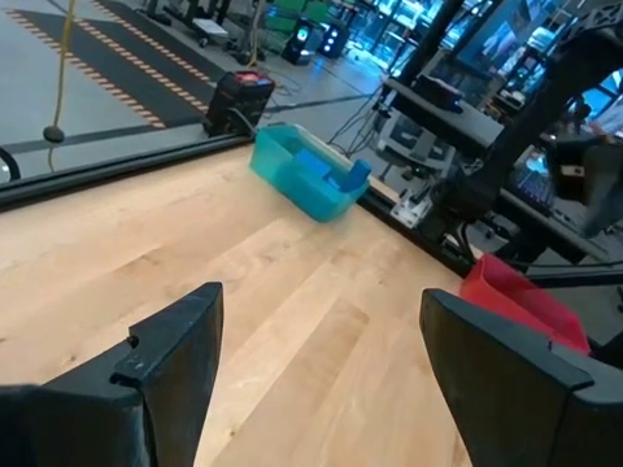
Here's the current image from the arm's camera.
depth of the point at (589, 39):
0.57 m
the point at (205, 101) camera depth:
3.21 m
camera-to-point at (222, 276) distance:
0.48 m
range delta the point at (197, 87) minus the point at (527, 174):
1.91 m
